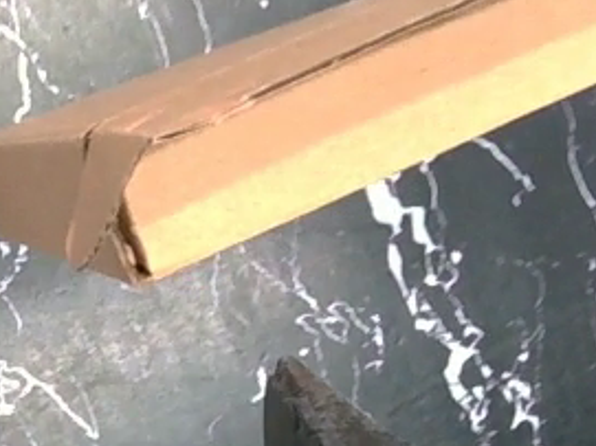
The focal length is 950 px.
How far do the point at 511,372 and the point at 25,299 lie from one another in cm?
19.5

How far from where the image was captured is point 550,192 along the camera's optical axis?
39.4 cm

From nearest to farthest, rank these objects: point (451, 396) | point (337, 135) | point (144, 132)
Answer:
1. point (144, 132)
2. point (337, 135)
3. point (451, 396)

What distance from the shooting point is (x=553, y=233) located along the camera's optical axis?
39.5 centimetres

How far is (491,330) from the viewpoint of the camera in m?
0.382

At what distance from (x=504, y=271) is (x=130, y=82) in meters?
0.171

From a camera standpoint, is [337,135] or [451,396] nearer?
[337,135]

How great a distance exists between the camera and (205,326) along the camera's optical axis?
0.325 m

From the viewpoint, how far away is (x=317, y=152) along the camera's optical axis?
0.192 m

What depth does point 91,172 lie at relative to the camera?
0.574 ft

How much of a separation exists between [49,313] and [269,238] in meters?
0.082

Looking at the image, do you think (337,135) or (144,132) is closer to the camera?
(144,132)

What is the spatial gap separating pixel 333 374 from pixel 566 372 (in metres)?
0.107

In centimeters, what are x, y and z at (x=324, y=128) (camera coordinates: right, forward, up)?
(0.4, 19.2, 1.9)

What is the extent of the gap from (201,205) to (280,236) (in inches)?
6.19

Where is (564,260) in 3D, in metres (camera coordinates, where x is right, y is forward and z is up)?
(0.103, 0.399, -0.015)

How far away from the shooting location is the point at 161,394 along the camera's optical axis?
317 mm

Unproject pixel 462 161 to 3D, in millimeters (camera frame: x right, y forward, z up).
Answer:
(60, 373, 23)

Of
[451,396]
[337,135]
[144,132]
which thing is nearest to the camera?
[144,132]

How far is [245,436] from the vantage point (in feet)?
1.092

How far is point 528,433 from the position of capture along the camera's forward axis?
393 millimetres

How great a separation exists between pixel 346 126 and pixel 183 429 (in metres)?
0.163
